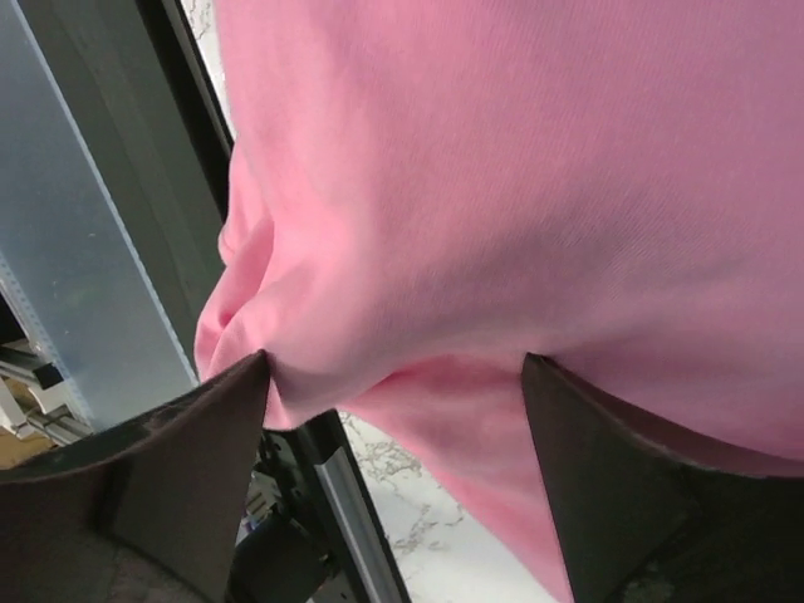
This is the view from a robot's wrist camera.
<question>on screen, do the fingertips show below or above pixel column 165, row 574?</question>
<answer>In the picture, the fingertips are above pixel column 165, row 574.</answer>
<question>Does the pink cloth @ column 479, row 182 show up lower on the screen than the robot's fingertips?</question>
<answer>No.</answer>
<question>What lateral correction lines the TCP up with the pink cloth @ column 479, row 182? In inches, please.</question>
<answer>Measured left/right from the fingertips, the pink cloth @ column 479, row 182 sits 0.6 inches right.</answer>
